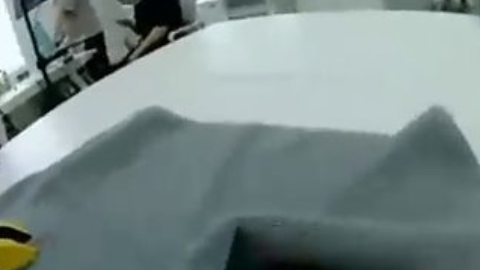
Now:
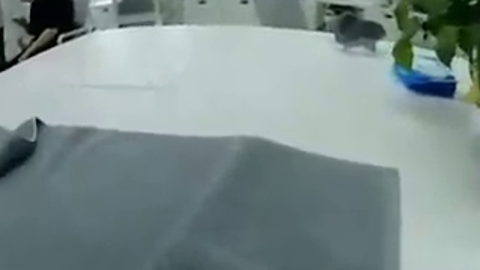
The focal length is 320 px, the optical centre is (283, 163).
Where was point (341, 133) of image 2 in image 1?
out of view
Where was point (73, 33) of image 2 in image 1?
[184, 30]
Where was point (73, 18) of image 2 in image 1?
[181, 16]
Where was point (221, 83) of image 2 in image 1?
[395, 72]
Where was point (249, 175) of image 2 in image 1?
out of view
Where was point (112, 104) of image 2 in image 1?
[275, 98]
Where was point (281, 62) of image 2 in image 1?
[444, 47]
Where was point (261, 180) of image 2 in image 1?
out of view
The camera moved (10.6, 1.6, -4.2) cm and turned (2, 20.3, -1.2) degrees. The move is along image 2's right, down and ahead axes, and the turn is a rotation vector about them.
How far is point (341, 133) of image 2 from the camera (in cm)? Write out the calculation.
Same point in image 1: out of view, so can't triangulate
Estimated depth ≈ 37.8 cm
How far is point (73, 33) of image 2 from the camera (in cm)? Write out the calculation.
Same point in image 1: (184, 30)
Lens distortion: too large to triangulate
Estimated depth ≈ 170.5 cm
